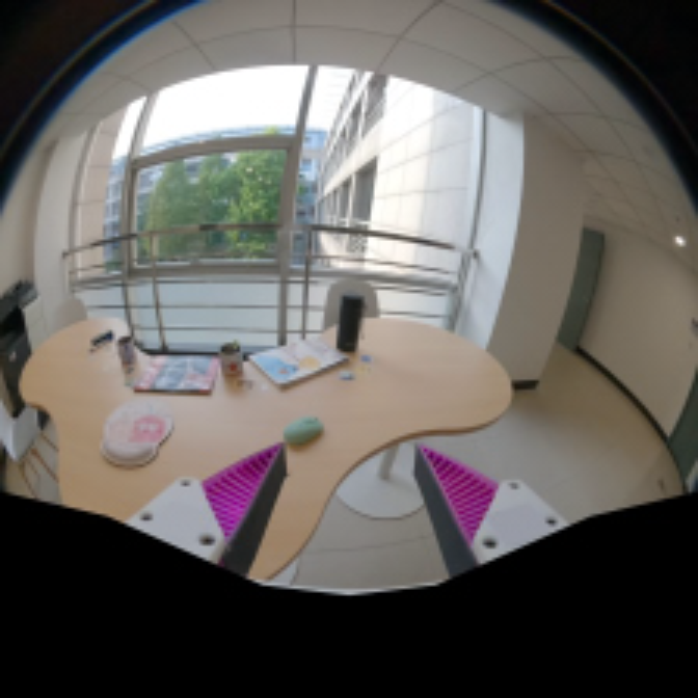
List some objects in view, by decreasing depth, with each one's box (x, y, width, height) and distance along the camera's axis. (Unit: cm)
- white chair: [324, 280, 56, 50], 171.4 cm
- black cylindrical speaker: [337, 293, 28, 59], 94.9 cm
- colorful magazine: [249, 340, 100, 46], 90.3 cm
- cup: [218, 343, 25, 34], 75.1 cm
- colorful magazine: [134, 355, 84, 38], 73.0 cm
- cup: [118, 337, 19, 37], 70.5 cm
- green computer mouse: [284, 418, 40, 28], 59.0 cm
- pink mouse pad: [100, 399, 74, 68], 48.3 cm

